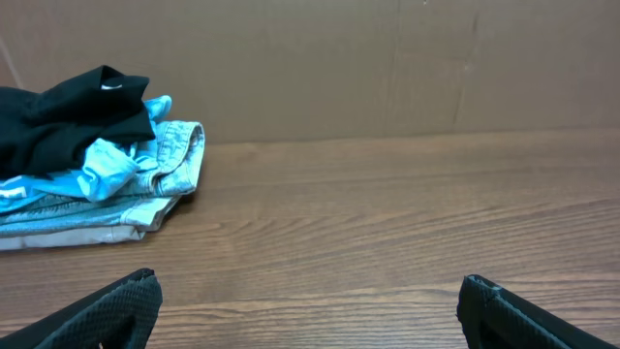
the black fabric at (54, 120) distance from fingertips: 400 millimeters
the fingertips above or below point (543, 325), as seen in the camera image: above
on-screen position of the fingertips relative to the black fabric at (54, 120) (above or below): below
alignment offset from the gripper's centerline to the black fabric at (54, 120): left by 291 millimeters, down by 28 millimeters
